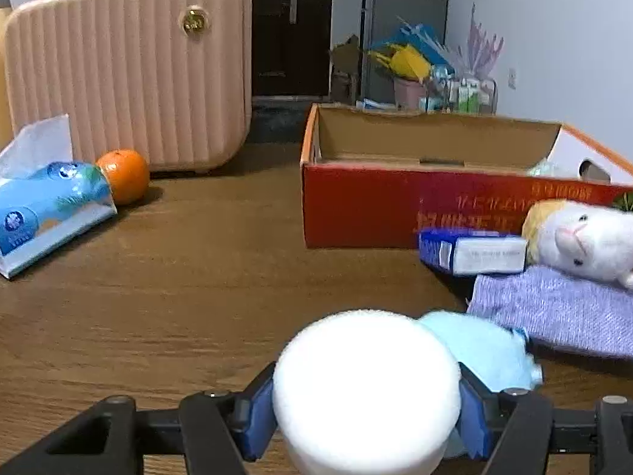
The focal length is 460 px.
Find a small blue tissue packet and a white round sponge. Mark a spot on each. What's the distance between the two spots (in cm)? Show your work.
Small blue tissue packet: at (456, 251), depth ≈ 28.2 cm
White round sponge: at (365, 386), depth ≈ 11.9 cm
Gap across the image ≈ 6.9 cm
Depth gap = 28.2 - 11.9 = 16.3 cm
Distance = sqrt(gap across the image^2 + depth gap^2) = sqrt(6.9^2 + 16.3^2) = 17.7 cm
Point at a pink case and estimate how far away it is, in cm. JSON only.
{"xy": [139, 51], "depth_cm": 40.1}
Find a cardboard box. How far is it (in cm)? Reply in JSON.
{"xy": [382, 177], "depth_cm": 33.3}
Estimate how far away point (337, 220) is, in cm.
35.1
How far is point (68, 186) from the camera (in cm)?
34.0
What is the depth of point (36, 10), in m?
0.347
